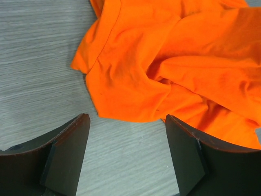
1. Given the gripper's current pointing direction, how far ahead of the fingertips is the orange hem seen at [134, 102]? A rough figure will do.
Roughly 5 cm.
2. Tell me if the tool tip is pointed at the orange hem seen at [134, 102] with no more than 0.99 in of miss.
No.
